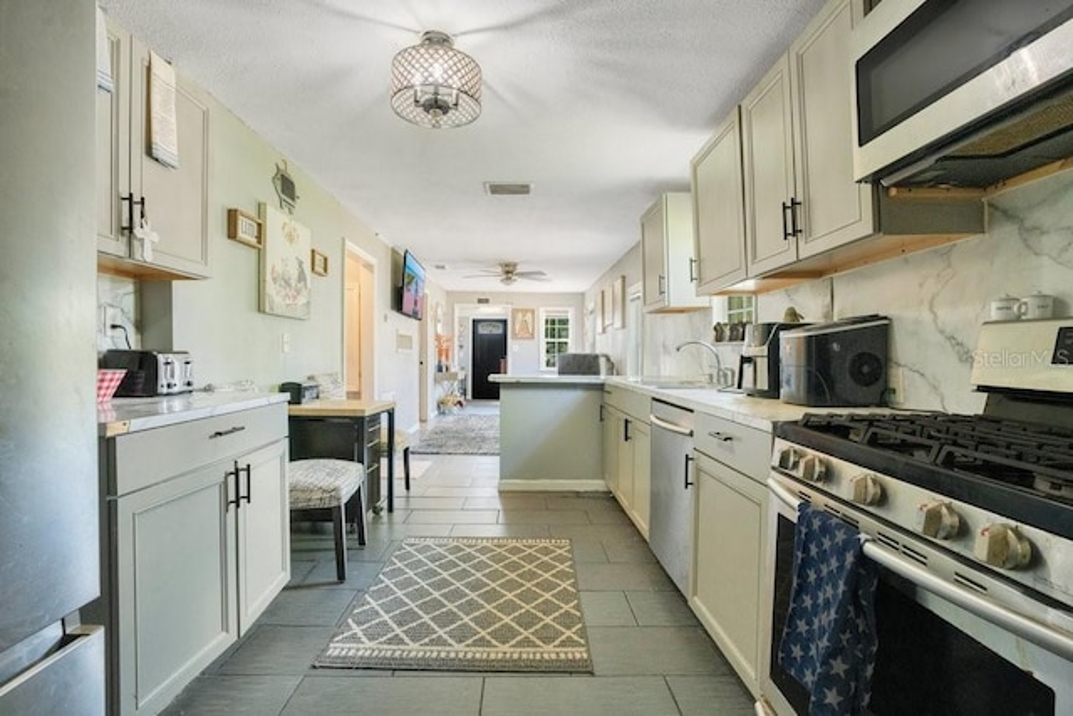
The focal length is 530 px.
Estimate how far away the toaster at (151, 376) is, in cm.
186.5
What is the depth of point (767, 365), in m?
2.14
